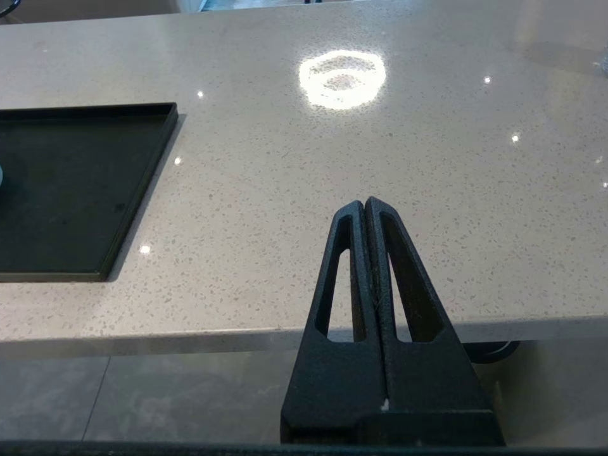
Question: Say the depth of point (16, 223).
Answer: 0.400 metres

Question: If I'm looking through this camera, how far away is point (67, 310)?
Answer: 0.332 metres

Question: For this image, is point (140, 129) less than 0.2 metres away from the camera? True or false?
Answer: false

